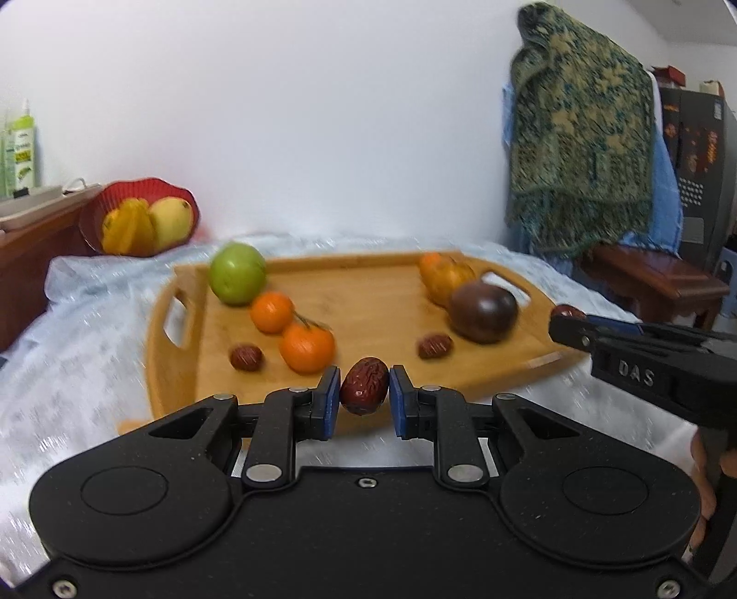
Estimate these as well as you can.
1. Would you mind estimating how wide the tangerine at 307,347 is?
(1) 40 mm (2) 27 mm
(1)
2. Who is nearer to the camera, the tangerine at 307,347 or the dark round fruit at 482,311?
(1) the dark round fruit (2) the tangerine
(2)
